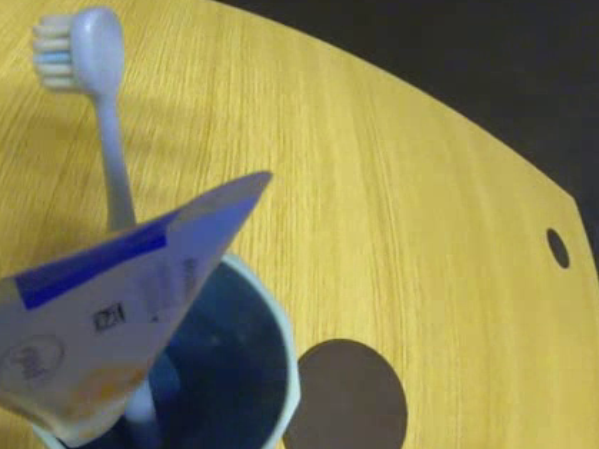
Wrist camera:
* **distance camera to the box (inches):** Box not found
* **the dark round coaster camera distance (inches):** 10.2
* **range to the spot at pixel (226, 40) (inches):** 15.3
